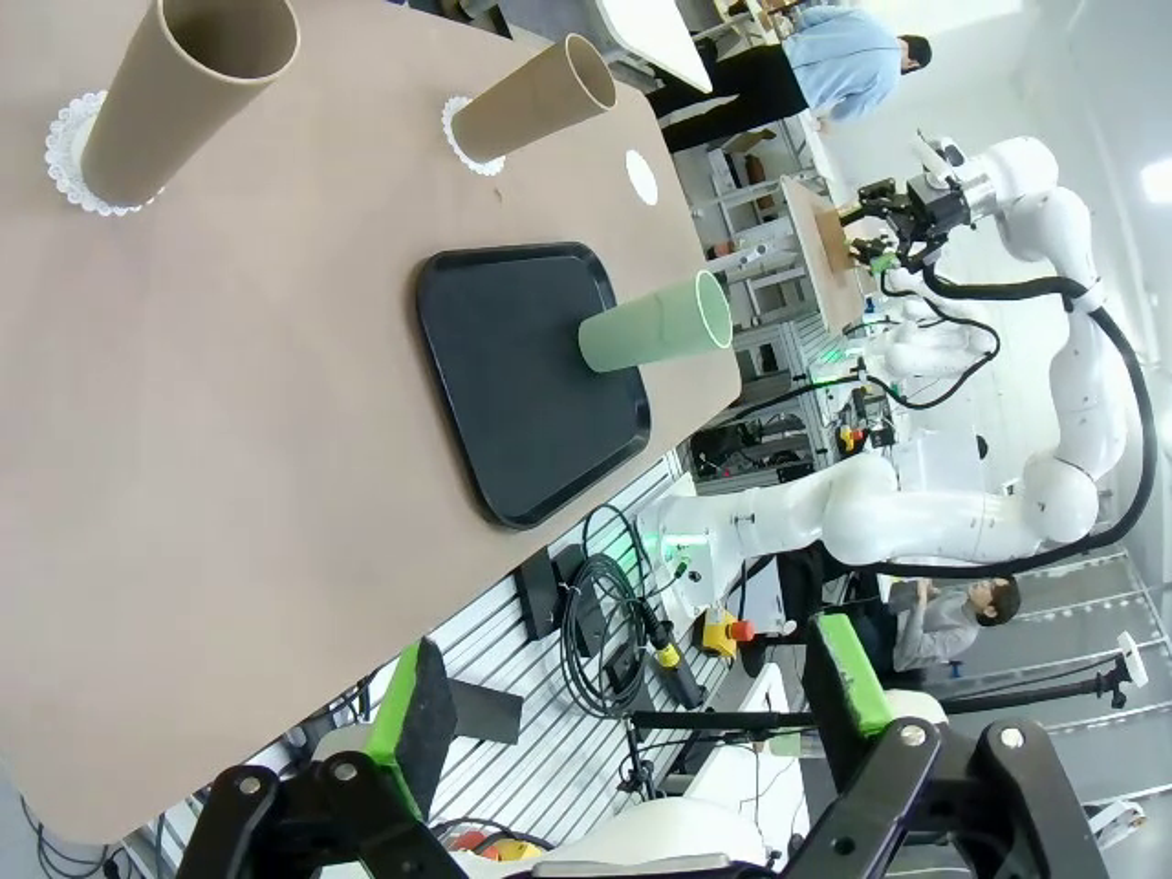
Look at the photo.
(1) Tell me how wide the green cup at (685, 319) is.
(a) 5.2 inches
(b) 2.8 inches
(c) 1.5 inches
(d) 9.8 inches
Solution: (b) 2.8 inches
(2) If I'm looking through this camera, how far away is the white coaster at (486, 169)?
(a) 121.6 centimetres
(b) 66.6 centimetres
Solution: (b) 66.6 centimetres
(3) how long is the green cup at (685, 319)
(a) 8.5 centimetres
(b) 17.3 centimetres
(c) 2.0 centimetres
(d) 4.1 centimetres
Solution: (b) 17.3 centimetres
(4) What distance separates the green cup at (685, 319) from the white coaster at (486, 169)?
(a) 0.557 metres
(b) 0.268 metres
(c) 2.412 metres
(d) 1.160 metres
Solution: (b) 0.268 metres
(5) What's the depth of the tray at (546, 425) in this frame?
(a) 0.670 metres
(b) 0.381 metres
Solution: (a) 0.670 metres
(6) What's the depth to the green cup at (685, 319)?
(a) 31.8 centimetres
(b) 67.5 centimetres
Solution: (b) 67.5 centimetres
